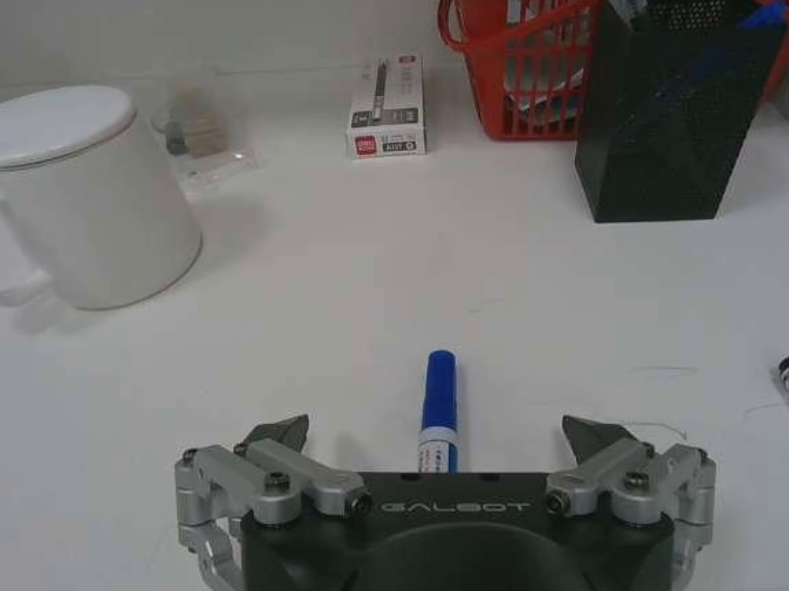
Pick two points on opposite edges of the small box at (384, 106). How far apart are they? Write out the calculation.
True size ≈ 5.6 cm
Opposite edges: (350, 108), (422, 105)
Apparent size = sqrt((422 - 350)^2 + (108 - 105)^2) = 72 px
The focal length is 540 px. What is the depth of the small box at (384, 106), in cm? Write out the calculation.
Distance = focal length * true size / apparent size = 540 * 5.6 / 72 = 42.0 cm
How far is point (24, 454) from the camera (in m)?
0.239
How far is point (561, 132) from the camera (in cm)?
39.2
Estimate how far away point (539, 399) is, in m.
0.240
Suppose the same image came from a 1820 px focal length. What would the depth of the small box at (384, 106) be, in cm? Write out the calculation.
Distance = focal length * true size / apparent size = 1820 * 5.6 / 72 = 141.6 cm
